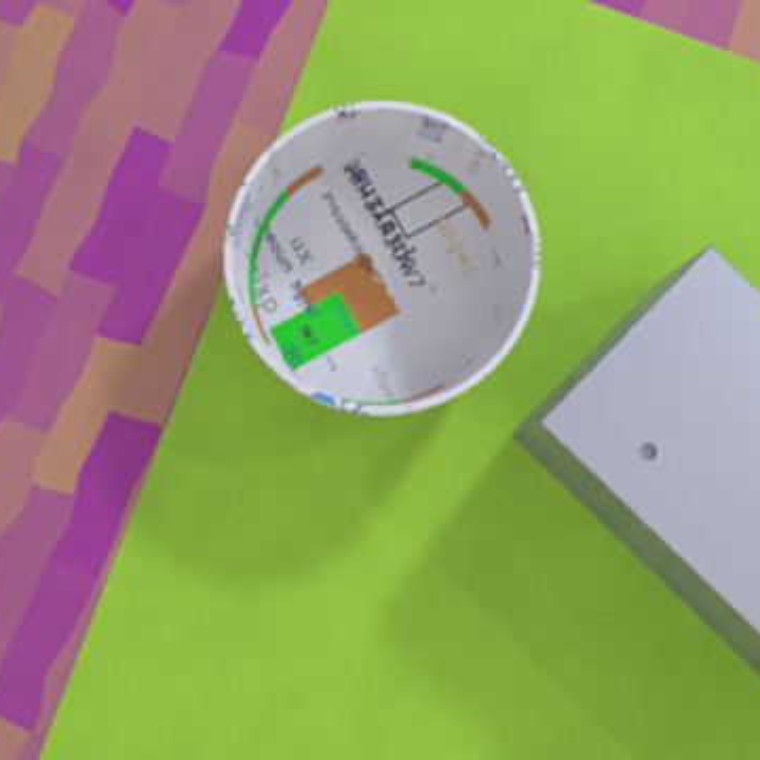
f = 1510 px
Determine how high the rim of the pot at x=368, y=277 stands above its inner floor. around 55 mm
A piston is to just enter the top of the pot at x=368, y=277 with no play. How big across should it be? around 100 mm
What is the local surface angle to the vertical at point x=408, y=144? around 7 degrees
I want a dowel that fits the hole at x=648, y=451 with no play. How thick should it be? around 6 mm
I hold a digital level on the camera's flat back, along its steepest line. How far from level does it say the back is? around 6 degrees
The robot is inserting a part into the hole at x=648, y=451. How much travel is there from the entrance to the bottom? around 4 mm
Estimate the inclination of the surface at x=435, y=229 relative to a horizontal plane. around 0 degrees
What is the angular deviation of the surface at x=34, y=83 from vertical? around 90 degrees
